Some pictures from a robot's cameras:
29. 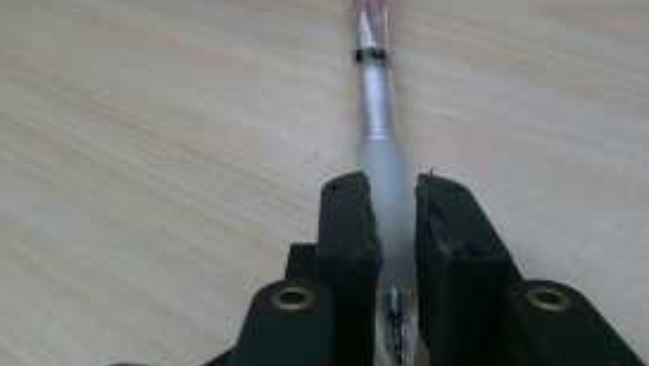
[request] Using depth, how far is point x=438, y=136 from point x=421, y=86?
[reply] around 19 mm
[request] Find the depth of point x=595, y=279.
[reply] around 114 mm
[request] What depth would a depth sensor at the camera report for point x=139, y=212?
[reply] around 146 mm
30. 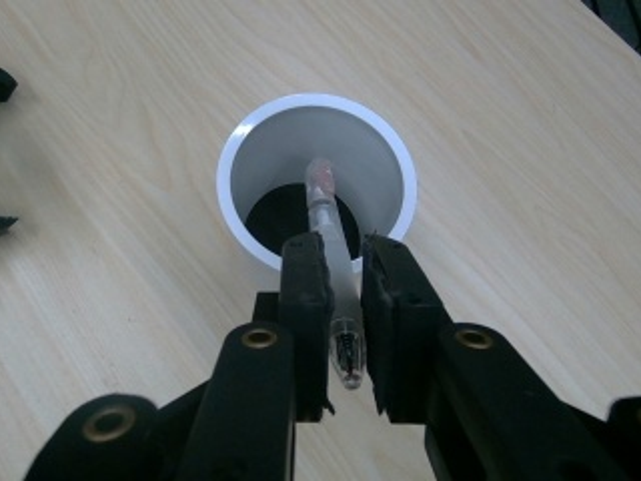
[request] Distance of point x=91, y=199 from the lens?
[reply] around 267 mm
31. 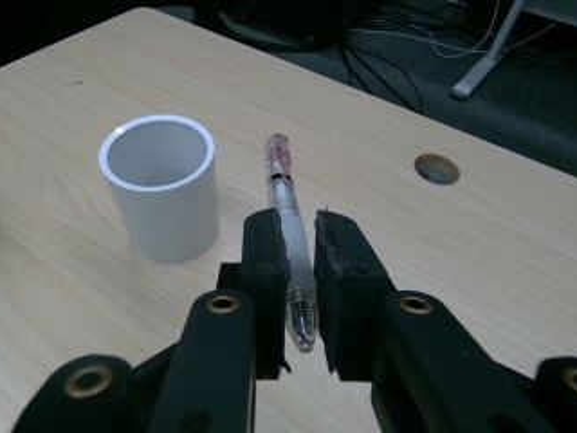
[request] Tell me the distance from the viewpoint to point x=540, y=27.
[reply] around 1970 mm
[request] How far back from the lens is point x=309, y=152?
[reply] around 445 mm
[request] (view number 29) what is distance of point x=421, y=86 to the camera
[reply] around 154 mm
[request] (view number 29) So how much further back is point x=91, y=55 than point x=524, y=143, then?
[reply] around 52 mm
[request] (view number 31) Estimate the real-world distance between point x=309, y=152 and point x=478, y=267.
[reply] around 206 mm
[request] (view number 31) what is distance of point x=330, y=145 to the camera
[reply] around 456 mm
